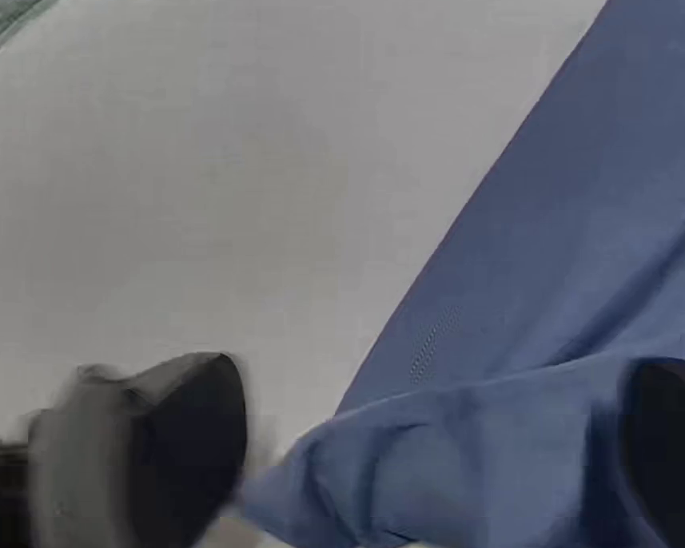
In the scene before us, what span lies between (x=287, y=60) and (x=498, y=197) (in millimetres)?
159

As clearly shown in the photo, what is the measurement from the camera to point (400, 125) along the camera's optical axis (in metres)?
0.209

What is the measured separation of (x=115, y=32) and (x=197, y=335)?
28.6 cm

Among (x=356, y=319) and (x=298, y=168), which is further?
(x=298, y=168)

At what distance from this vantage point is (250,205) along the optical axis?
0.658 ft

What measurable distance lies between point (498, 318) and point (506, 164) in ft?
0.247

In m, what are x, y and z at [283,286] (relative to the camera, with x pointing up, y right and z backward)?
(-0.005, -0.023, -0.179)

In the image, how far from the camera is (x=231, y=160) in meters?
0.217

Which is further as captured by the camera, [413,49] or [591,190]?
[413,49]

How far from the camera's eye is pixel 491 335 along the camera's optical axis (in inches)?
5.58

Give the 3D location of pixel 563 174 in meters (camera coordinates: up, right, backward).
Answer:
(0.039, 0.090, -0.168)

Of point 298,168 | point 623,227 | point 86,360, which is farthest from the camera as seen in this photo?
point 298,168

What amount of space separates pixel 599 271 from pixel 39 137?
327mm

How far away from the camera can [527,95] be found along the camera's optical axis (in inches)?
8.04

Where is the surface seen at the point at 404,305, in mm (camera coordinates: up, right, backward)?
(-11, 21, -162)

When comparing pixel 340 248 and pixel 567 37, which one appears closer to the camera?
pixel 340 248

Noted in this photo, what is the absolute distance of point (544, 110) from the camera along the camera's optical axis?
0.638ft

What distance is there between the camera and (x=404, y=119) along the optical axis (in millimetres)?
212

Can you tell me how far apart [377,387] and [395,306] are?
3.1cm

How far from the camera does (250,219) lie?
0.197 meters

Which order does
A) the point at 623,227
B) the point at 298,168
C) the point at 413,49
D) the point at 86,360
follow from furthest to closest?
the point at 413,49 > the point at 298,168 > the point at 86,360 > the point at 623,227

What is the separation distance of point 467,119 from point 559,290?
0.104 meters

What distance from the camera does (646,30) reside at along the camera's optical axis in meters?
0.209
